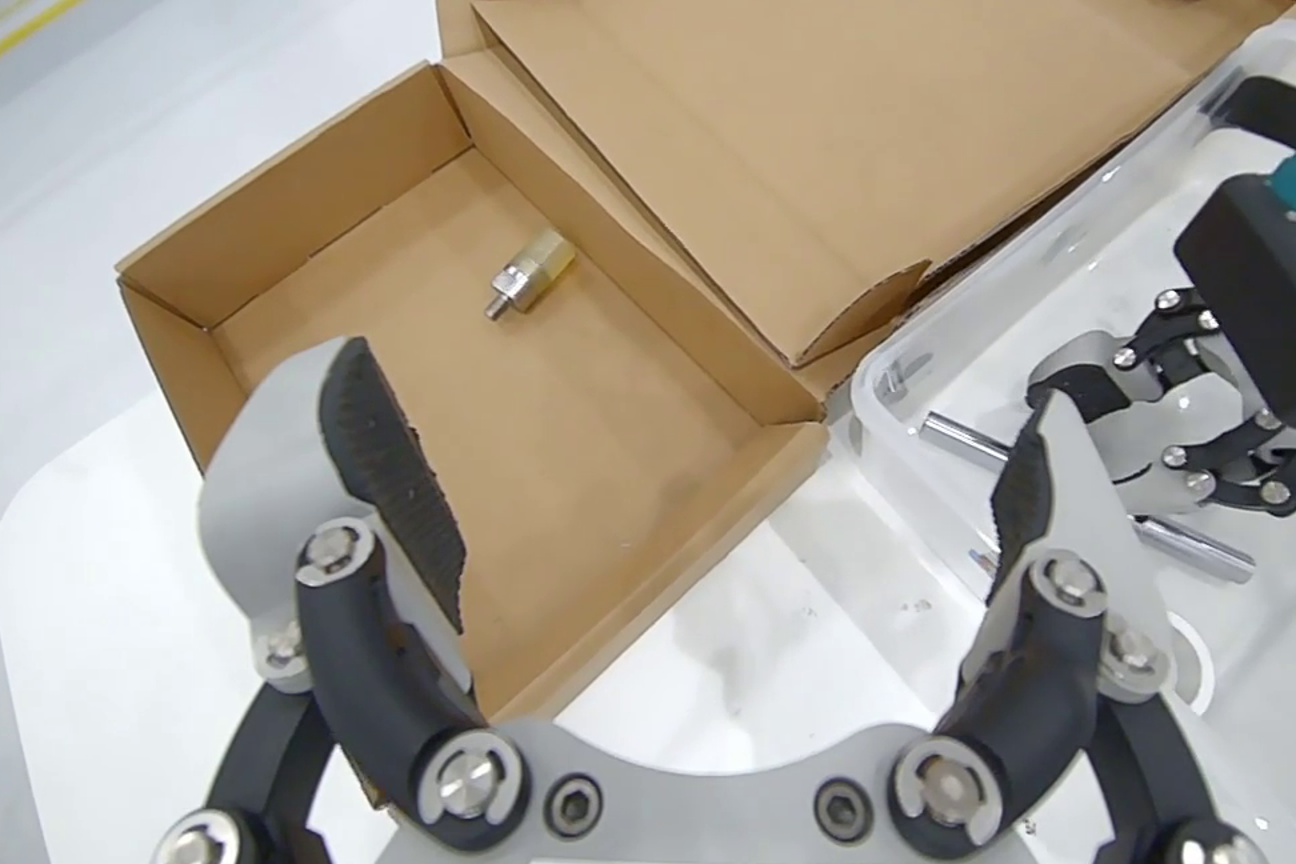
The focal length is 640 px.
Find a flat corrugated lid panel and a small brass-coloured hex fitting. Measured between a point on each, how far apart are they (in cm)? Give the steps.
Flat corrugated lid panel: at (810, 83), depth ~ 35.3 cm
Small brass-coloured hex fitting: at (524, 274), depth ~ 35.2 cm
Gap across the image ~ 19.0 cm
Depth gap = 35.3 - 35.2 = 0.1 cm
Straight-line distance = sqrt(gap across the image**2 + depth gap**2) = sqrt(19.0**2 + 0.1**2) = 19.0 cm
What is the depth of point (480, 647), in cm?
29.1
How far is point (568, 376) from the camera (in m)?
0.347
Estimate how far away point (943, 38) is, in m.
0.351
